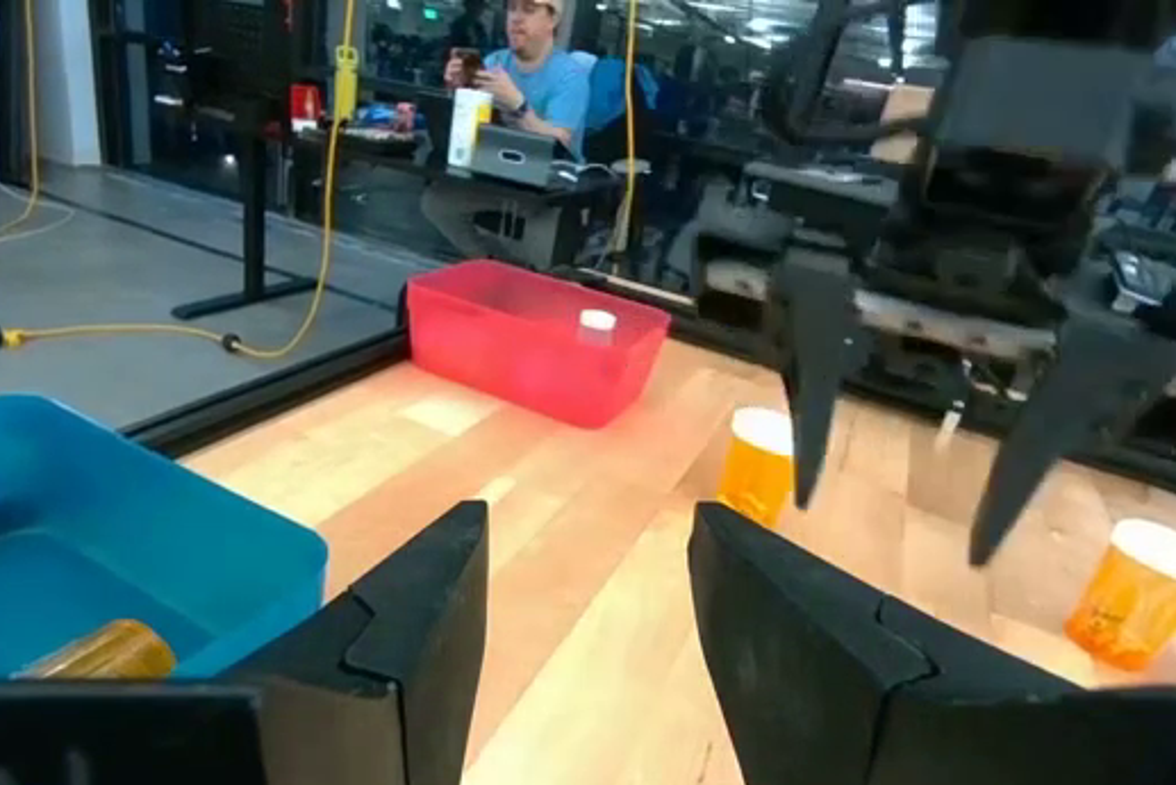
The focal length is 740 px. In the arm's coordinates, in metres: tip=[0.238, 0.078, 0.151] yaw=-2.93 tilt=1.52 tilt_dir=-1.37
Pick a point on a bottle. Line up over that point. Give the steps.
Bottle: at (119, 651)
Going straight down, the gripper lands: below the picture
Gap right in the picture ≈ -0.116 m
Gap up in the picture ≈ 0.089 m
Picture right, in the arm's axes = (cos(yaw), sin(yaw)) = (cos(-2.93), sin(-2.93)) = (-0.978, -0.210)
Picture up, in the arm's axes = (-sin(yaw), cos(yaw)) = (0.210, -0.978)
Move = gap right * picture right + gap up * picture up = -0.116 * (-0.978, -0.210) + 0.089 * (0.210, -0.978) = (0.132, -0.063) m
Goal = tip + move = (0.238, 0.078) + (0.132, -0.063) = (0.370, 0.015) m
Length of the move = sqrt(0.132^2 + (-0.063)^2) = 0.146 m
Lined up before moving (within 0.02 m)? 0.146 >= 0.02, so no
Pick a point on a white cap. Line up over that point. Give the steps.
White cap: at (1156, 544)
Going straight down, the gripper lands: below the picture
Gap right in the picture ≈ 0.339 m
Gap up in the picture ≈ 0.230 m
Picture right, in the arm's axes = (cos(yaw), sin(yaw)) = (cos(-2.93), sin(-2.93)) = (-0.978, -0.210)
Picture up, in the arm's axes = (-sin(yaw), cos(yaw)) = (0.210, -0.978)
Move = gap right * picture right + gap up * picture up = 0.339 * (-0.978, -0.210) + 0.230 * (0.210, -0.978) = (-0.283, -0.296) m
Goal = tip + move = (0.238, 0.078) + (-0.283, -0.296) = (-0.045, -0.218) m
Length of the move = sqrt((-0.283)^2 + (-0.296)^2) = 0.410 m
Lined up before moving (within 0.02 m)? 0.410 >= 0.02, so no
